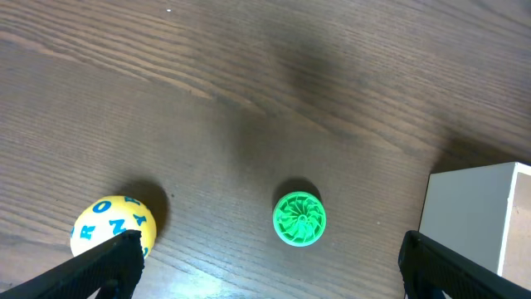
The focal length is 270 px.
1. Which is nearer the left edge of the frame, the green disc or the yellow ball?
The yellow ball.
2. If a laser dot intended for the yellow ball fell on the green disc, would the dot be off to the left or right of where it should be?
Right.
